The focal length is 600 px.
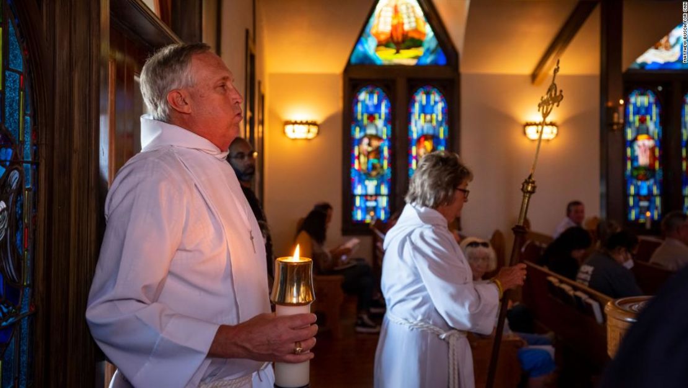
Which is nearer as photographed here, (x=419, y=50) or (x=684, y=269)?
(x=684, y=269)

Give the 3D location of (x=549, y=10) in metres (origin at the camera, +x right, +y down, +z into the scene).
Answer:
(2.50, -2.23, 7.28)

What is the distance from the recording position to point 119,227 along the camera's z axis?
1.20 meters

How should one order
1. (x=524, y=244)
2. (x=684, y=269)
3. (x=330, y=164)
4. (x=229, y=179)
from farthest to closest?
(x=330, y=164) > (x=524, y=244) > (x=229, y=179) > (x=684, y=269)

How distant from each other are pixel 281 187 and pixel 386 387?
592 centimetres

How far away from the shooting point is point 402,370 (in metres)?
2.35

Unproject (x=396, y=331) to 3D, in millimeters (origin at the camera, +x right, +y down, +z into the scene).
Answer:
(212, 550, 2396)

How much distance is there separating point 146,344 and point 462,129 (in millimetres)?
7657

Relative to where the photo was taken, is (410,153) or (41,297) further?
(410,153)

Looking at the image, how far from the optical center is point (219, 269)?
130cm

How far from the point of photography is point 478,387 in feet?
11.5

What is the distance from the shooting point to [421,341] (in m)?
2.32

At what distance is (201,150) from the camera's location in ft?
4.61

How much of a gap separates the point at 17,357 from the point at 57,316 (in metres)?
0.12

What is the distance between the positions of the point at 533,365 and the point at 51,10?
3175 millimetres

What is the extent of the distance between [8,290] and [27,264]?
8 centimetres

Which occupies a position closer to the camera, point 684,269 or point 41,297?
point 684,269

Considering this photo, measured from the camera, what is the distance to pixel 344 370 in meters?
4.63

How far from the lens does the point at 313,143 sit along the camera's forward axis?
828 centimetres

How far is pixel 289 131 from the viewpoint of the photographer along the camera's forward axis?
8062 mm

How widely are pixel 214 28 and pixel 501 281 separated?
2380 millimetres

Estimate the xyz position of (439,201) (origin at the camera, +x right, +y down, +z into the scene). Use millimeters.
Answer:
(378, 29, 2367)

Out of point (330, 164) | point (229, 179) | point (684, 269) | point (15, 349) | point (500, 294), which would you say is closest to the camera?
point (684, 269)
